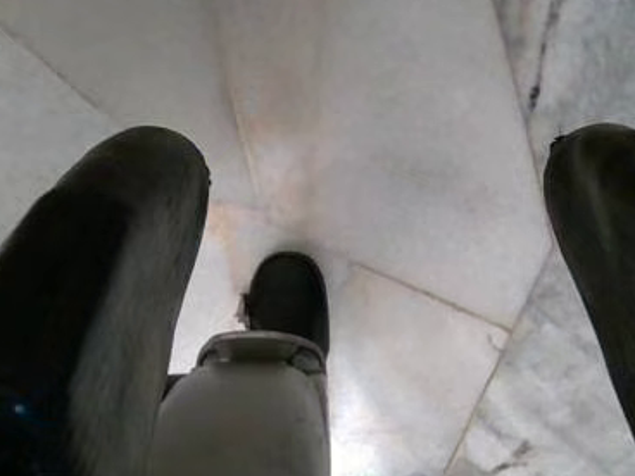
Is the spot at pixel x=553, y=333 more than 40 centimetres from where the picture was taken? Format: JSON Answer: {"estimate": true}
